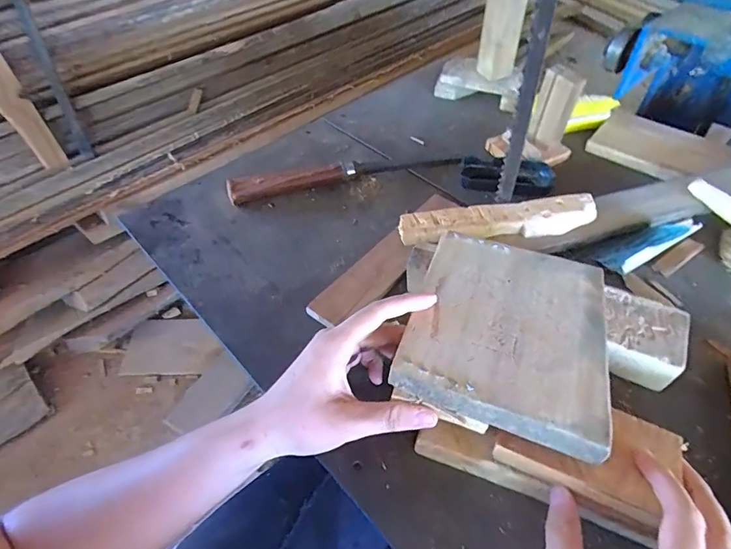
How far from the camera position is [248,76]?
1333 millimetres

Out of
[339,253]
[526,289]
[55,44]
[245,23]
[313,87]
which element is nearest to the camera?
[526,289]

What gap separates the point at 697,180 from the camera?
18.98 inches

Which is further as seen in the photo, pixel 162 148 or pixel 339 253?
pixel 162 148

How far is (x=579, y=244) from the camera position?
1.529 feet

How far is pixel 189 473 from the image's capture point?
333 mm

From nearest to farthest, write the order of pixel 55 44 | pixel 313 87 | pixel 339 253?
pixel 339 253
pixel 55 44
pixel 313 87

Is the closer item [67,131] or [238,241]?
[238,241]

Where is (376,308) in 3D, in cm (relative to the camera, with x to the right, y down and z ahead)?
(0.9, 2.6, 33.7)

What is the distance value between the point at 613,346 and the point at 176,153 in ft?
4.099

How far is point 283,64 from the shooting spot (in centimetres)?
134.2

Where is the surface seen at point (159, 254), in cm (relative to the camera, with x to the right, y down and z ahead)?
(-23.4, -2.3, 50.0)

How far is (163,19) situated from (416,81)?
2.899 ft

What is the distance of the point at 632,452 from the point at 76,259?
4.424 ft

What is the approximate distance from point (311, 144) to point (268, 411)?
16.36 inches

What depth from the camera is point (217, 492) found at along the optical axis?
0.340 metres

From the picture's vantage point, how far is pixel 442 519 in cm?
32.6

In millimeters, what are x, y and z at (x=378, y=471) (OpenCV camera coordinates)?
(11, 155, 349)

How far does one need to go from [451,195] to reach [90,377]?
1123mm

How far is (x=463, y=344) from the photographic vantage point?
0.325m

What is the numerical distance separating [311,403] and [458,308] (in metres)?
0.135

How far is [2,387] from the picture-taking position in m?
1.098

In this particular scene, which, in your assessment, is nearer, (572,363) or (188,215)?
(572,363)
